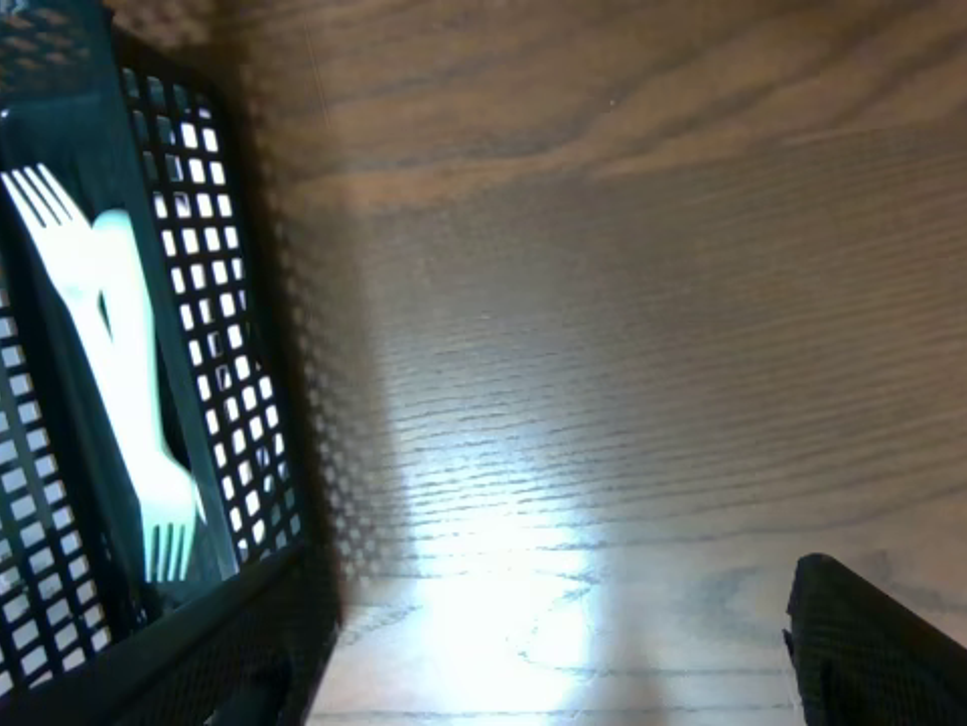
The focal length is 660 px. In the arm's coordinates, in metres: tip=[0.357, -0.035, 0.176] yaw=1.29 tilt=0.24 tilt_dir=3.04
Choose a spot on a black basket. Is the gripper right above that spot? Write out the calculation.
Black basket: at (45, 91)
Where the gripper would land: (577, 356)
Gap right in the picture ≈ -0.214 m
Gap up in the picture ≈ 0.106 m
Picture right, in the arm's axes = (cos(yaw), sin(yaw)) = (cos(1.29), sin(1.29)) = (0.277, 0.961)
Picture up, in the arm's axes = (-sin(yaw), cos(yaw)) = (-0.961, 0.277)
Move = gap right * picture right + gap up * picture up = -0.214 * (0.277, 0.961) + 0.106 * (-0.961, 0.277) = (-0.161, -0.176) m
New position = tip + move = (0.357, -0.035) + (-0.161, -0.176) = (0.196, -0.211) m
Length of the move = sqrt((-0.161)^2 + (-0.176)^2) = 0.239 m
Lined up (within 0.02 m)? 0.239 >= 0.02, so no
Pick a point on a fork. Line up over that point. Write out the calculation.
Fork: at (89, 255)
Where the gripper would land: (577, 356)
Gap right in the picture ≈ -0.206 m
Gap up in the picture ≈ 0.042 m
Picture right, in the arm's axes = (cos(yaw), sin(yaw)) = (cos(1.29), sin(1.29)) = (0.277, 0.961)
Picture up, in the arm's axes = (-sin(yaw), cos(yaw)) = (-0.961, 0.277)
Move = gap right * picture right + gap up * picture up = -0.206 * (0.277, 0.961) + 0.042 * (-0.961, 0.277) = (-0.097, -0.186) m
New position = tip + move = (0.357, -0.035) + (-0.097, -0.186) = (0.260, -0.221) m
Length of the move = sqrt((-0.097)^2 + (-0.186)^2) = 0.210 m
Already lined up (within 0.02 m)? 0.210 >= 0.02, so no
